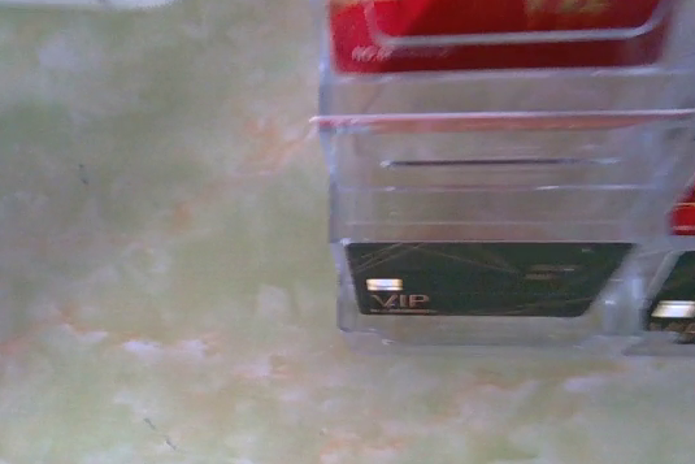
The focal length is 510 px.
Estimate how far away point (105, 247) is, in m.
0.220
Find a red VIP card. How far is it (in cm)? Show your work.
Pixel: (389, 30)
Edge pixels: (331, 30), (665, 30)
Size in pixels = 665 - 331 = 334 px
True size ≈ 8.8 cm
Distance from the camera = focal length · true size / size in pixels = 510 · 8.8 / 334 = 13.4 cm
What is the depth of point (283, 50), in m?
0.228
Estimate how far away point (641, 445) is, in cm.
18.6
